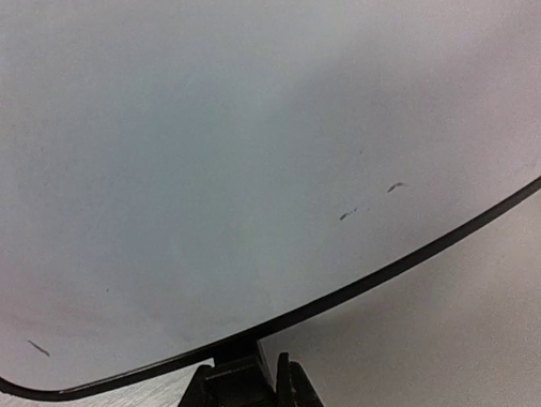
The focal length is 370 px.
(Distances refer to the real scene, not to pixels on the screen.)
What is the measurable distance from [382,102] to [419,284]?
79 millimetres

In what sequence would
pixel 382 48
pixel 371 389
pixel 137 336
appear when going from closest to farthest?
pixel 382 48 → pixel 137 336 → pixel 371 389

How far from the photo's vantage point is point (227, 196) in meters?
0.07

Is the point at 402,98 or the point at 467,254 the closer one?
the point at 402,98

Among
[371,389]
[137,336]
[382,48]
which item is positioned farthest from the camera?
[371,389]

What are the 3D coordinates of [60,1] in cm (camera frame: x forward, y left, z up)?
(4.2, 3.0, 2.9)

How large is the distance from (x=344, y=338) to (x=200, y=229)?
0.07 meters

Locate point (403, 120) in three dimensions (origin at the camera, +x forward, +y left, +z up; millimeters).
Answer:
(75, -29, 18)

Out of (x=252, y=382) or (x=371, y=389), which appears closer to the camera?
(x=252, y=382)

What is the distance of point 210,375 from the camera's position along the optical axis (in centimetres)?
8.3

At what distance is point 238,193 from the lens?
0.07 m

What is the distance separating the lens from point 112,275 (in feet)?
0.23

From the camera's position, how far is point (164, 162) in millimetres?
62

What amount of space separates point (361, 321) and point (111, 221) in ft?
0.29

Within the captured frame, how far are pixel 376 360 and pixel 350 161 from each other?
0.07 meters

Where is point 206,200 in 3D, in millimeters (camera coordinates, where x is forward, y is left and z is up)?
(70, 12, 0)

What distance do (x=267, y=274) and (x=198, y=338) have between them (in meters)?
0.03

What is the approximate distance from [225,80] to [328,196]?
3.5cm

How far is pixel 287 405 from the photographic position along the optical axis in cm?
7.6

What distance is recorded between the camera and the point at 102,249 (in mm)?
67

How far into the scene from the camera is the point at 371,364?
0.11m

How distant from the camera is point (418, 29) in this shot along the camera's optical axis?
64 millimetres

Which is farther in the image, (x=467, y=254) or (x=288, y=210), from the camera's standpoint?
(x=467, y=254)
